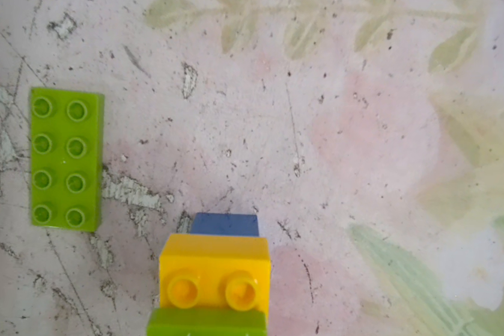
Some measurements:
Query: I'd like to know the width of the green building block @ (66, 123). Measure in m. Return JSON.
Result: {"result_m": 0.033}
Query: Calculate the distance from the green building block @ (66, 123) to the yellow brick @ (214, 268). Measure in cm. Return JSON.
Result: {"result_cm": 12.0}
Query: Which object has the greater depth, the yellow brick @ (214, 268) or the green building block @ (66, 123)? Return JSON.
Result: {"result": "green building block"}
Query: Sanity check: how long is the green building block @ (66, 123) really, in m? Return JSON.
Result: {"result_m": 0.062}
